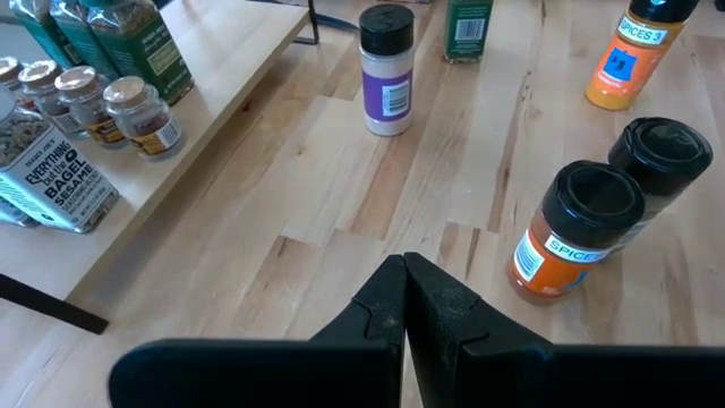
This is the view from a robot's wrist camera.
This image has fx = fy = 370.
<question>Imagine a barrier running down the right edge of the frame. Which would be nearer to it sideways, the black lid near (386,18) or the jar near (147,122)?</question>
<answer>the black lid</answer>
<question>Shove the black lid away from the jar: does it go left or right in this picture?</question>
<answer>right</answer>
